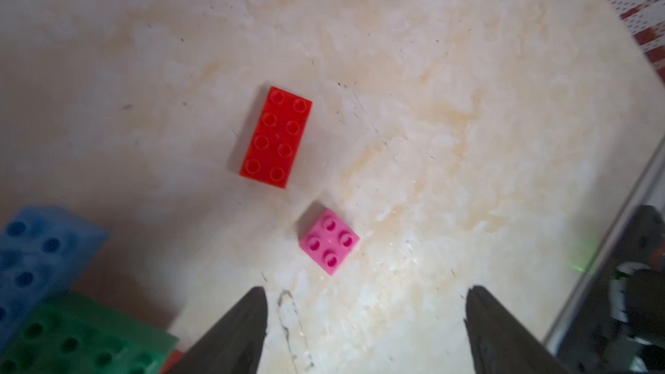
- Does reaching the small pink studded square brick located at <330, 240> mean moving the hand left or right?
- Left.
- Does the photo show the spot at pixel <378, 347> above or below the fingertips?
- Below.
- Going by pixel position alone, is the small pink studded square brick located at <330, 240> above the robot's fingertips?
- Yes.
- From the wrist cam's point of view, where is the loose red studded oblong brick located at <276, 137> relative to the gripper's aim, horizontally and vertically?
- Left 64 mm / up 15 mm.
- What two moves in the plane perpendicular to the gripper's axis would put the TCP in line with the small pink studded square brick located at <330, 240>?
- Left 25 mm / down 45 mm.
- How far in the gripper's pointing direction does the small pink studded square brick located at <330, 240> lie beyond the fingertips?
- Approximately 76 mm.
